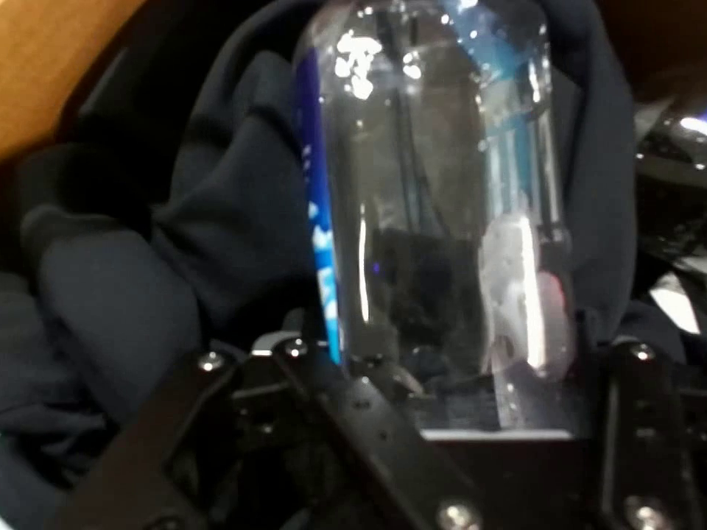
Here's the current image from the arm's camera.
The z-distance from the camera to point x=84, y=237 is 15.1 cm.
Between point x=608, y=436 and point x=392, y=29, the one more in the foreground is point x=608, y=436.
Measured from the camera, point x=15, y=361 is 13.7 cm away.
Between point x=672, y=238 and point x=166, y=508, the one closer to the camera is point x=166, y=508.
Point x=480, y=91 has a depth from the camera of 13.2 cm.
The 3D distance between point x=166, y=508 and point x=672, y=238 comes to 17.6 cm.
